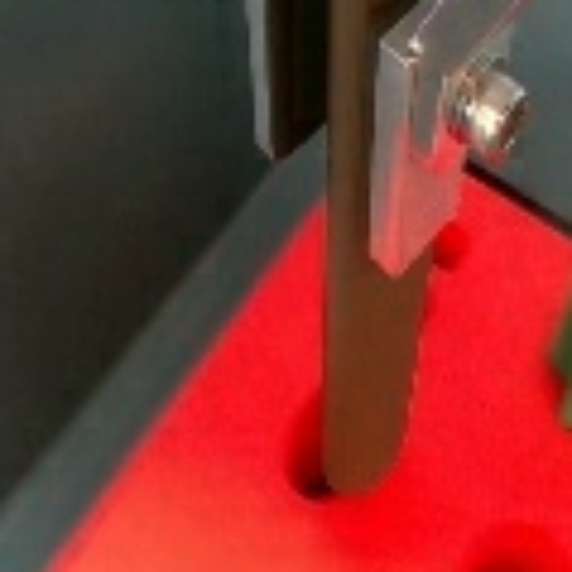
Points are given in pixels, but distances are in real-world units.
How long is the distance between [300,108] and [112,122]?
159mm

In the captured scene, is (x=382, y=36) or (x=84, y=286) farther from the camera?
(x=84, y=286)

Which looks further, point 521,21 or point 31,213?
point 521,21

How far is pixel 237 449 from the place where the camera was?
0.799ft

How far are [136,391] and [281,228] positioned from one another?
0.294 feet

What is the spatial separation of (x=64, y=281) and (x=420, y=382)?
13.6cm

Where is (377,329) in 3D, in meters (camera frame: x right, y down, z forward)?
(0.021, 0.008, 0.173)

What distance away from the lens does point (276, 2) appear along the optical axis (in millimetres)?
132

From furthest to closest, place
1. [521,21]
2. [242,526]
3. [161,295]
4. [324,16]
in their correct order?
[521,21]
[161,295]
[242,526]
[324,16]

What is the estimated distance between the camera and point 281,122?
147 millimetres

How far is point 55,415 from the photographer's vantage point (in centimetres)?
29.7

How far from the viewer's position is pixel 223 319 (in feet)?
1.08

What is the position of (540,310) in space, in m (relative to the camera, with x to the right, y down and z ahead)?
(0.093, 0.007, 0.269)

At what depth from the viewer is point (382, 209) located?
13.5 cm

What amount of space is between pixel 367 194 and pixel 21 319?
0.17m

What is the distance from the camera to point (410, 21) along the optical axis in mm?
113

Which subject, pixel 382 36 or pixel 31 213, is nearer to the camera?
pixel 382 36

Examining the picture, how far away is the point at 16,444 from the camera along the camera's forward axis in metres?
0.29

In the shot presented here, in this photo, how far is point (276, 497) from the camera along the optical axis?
9.26 inches

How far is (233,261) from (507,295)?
127 millimetres

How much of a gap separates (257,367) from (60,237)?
85 millimetres

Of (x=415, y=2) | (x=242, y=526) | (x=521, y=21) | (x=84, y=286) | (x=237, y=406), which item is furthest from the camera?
(x=521, y=21)

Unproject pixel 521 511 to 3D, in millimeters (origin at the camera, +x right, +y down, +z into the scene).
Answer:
(74, 53, 232)
